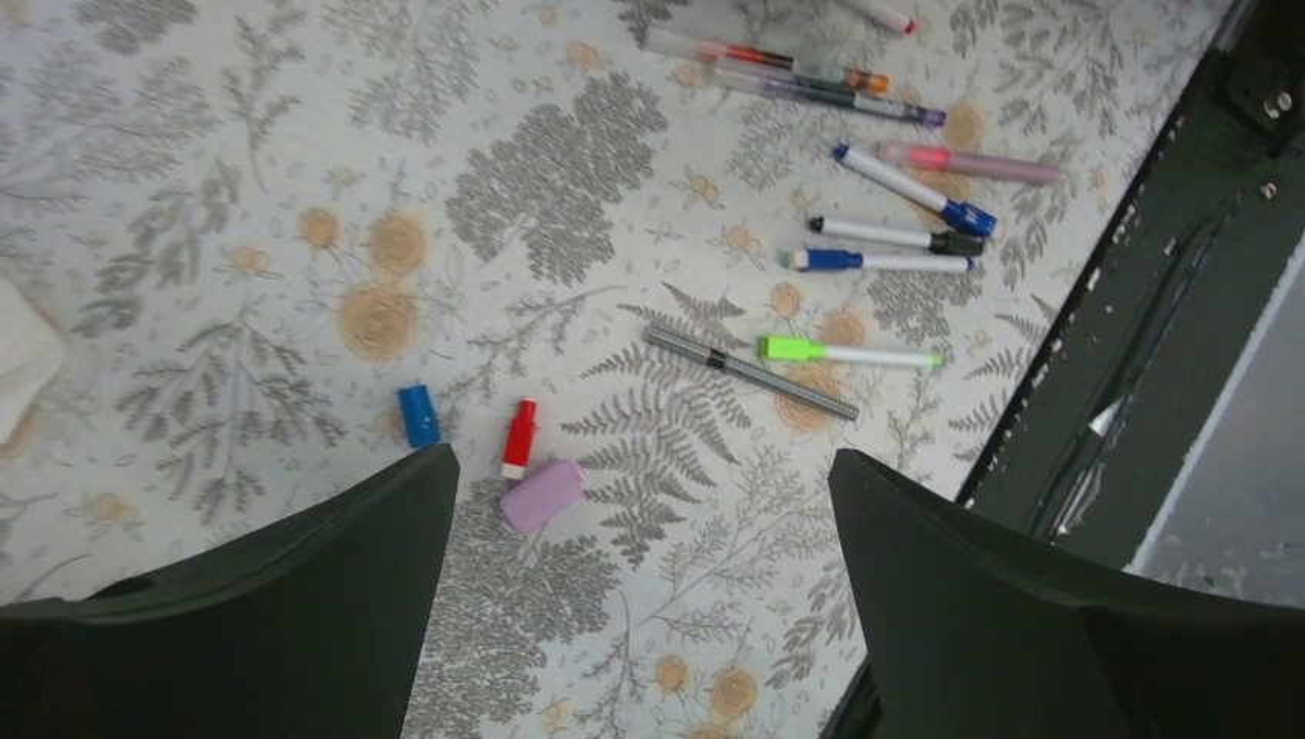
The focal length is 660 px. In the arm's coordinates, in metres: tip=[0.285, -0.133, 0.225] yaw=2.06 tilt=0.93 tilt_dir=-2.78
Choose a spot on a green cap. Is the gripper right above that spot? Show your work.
Green cap: at (780, 347)
Spot straight below the gripper: (587, 429)
Gap right in the picture ≈ 0.105 m
Gap up in the picture ≈ 0.045 m
Picture right, in the arm's axes = (cos(yaw), sin(yaw)) = (cos(2.06), sin(2.06)) = (-0.470, 0.883)
Picture up, in the arm's axes = (-sin(yaw), cos(yaw)) = (-0.883, -0.470)
Move = gap right × picture right + gap up × picture up = 0.105 × (-0.470, 0.883) + 0.045 × (-0.883, -0.470) = (-0.089, 0.072) m
Target = tip + move = (0.285, -0.133) + (-0.089, 0.072) = (0.196, -0.061) m
Length of the move = √((-0.089)² + 0.072²) = 0.114 m
Lined up (within 0.02 m)? 0.114 ≥ 0.02, so no
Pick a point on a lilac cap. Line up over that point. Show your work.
Lilac cap: at (550, 488)
Spot straight below the gripper: (587, 429)
Gap right in the picture ≈ -0.020 m
Gap up in the picture ≈ -0.029 m
Picture right, in the arm's axes = (cos(yaw), sin(yaw)) = (cos(2.06), sin(2.06)) = (-0.470, 0.883)
Picture up, in the arm's axes = (-sin(yaw), cos(yaw)) = (-0.883, -0.470)
Move = gap right × picture right + gap up × picture up = -0.020 × (-0.470, 0.883) + (-0.029) × (-0.883, -0.470) = (0.035, -0.004) m
Target = tip + move = (0.285, -0.133) + (0.035, -0.004) = (0.320, -0.137) m
Length of the move = √(0.035² + (-0.004)²) = 0.035 m
Lined up before moving (within 0.02 m)? 0.035 ≥ 0.02, so no
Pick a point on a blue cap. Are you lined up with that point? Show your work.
Blue cap: at (962, 216)
Spot straight below the gripper: (587, 429)
Gap right in the picture ≈ 0.216 m
Gap up in the picture ≈ 0.123 m
Picture right, in the arm's axes = (cos(yaw), sin(yaw)) = (cos(2.06), sin(2.06)) = (-0.470, 0.883)
Picture up, in the arm's axes = (-sin(yaw), cos(yaw)) = (-0.883, -0.470)
Move = gap right × picture right + gap up × picture up = 0.216 × (-0.470, 0.883) + 0.123 × (-0.883, -0.470) = (-0.210, 0.133) m
Target = tip + move = (0.285, -0.133) + (-0.210, 0.133) = (0.075, 0.000) m
Length of the move = √((-0.210)² + 0.133²) = 0.249 m
Lined up (within 0.02 m)? 0.249 ≥ 0.02, so no
